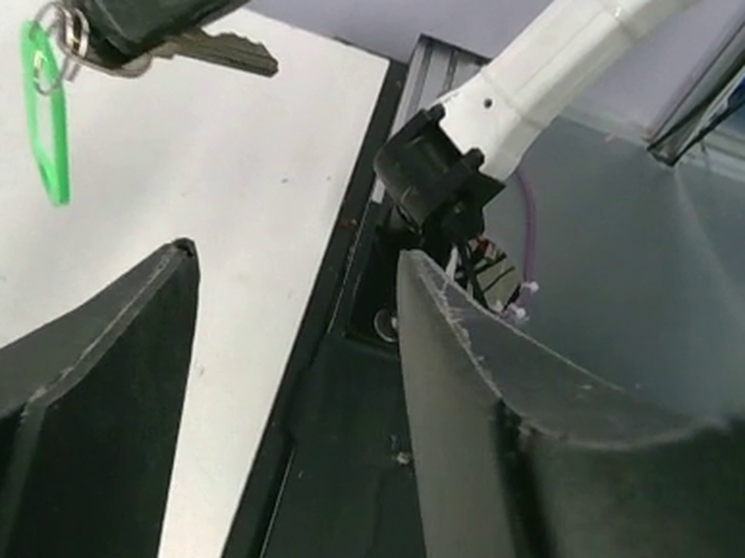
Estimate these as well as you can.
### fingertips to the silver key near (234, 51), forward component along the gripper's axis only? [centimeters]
Estimated 4.6cm.

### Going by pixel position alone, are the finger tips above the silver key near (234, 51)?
No.

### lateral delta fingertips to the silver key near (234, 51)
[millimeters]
14mm to the left, more or less.

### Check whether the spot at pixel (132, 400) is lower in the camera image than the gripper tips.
Yes.

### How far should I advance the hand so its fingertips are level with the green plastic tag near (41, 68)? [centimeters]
2.8cm forward.

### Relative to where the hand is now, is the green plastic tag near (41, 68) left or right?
The green plastic tag near (41, 68)? left.

